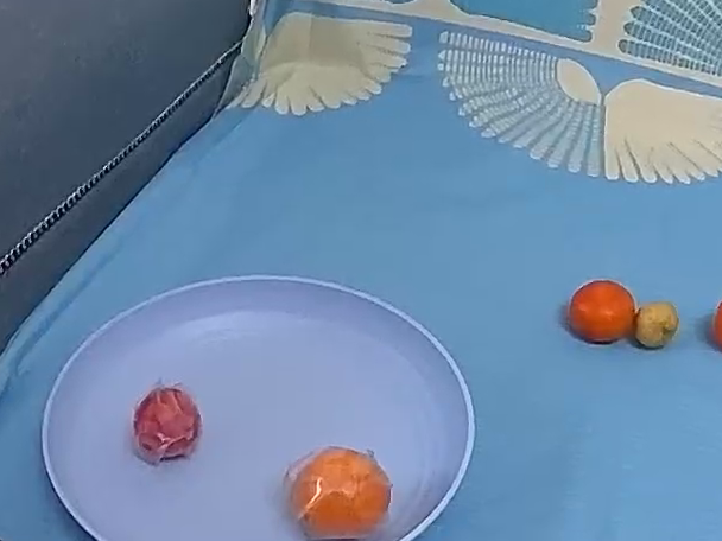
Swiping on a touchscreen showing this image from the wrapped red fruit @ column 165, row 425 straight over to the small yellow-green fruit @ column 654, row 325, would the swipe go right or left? right
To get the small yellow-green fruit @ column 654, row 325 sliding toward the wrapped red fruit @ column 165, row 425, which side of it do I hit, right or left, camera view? right
